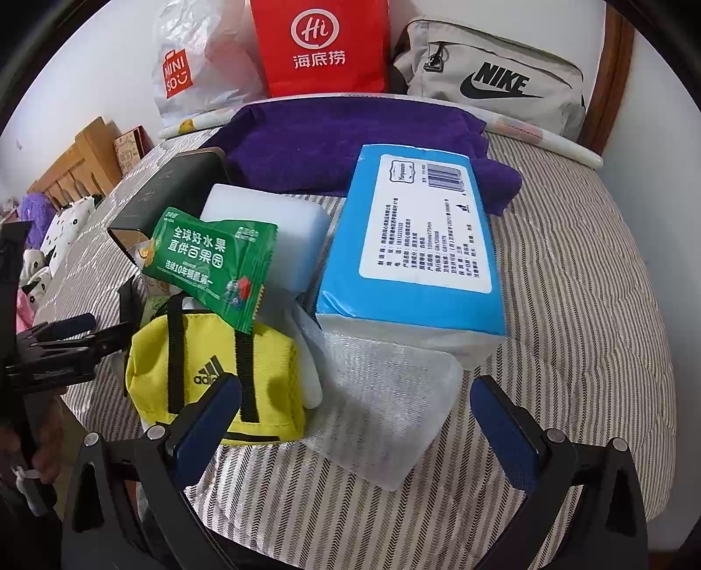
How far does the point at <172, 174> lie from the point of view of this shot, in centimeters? 19.1 cm
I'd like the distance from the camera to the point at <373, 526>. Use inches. 4.4 in
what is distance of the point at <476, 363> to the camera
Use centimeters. 14.3 cm
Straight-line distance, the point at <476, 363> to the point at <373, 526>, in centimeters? 11.3 cm
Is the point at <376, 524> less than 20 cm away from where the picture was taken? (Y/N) Y
